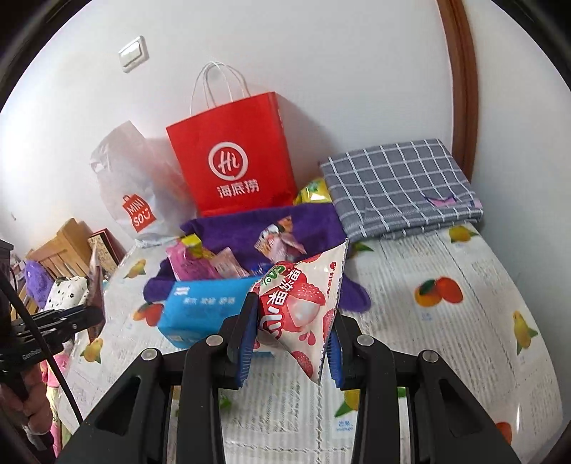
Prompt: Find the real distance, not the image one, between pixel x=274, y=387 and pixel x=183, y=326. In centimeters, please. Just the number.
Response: 13.3

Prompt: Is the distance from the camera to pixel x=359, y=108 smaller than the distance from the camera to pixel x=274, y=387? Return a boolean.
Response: false

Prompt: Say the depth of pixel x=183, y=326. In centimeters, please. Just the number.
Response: 23.8

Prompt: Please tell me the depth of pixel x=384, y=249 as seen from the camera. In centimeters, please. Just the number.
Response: 35.4

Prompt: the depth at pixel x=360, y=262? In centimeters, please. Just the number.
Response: 34.1

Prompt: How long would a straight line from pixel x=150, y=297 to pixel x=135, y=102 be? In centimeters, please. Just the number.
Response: 50.2

